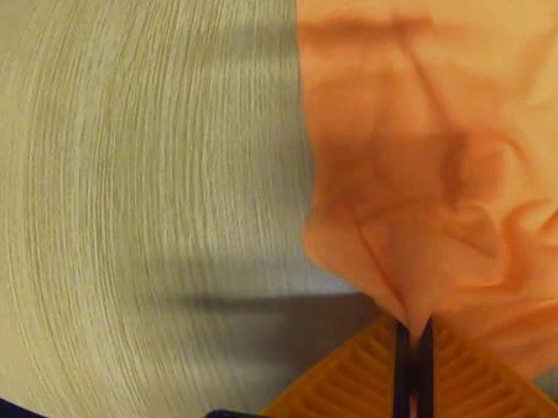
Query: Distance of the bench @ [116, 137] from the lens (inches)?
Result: 8.1
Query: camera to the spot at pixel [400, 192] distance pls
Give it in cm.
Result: 16.9
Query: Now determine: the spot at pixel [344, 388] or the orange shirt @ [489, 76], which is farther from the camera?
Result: orange shirt @ [489, 76]
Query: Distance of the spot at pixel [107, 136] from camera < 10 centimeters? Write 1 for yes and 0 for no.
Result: 0
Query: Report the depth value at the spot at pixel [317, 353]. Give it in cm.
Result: 17.2
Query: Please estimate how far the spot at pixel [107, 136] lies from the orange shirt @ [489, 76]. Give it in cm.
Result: 21.2
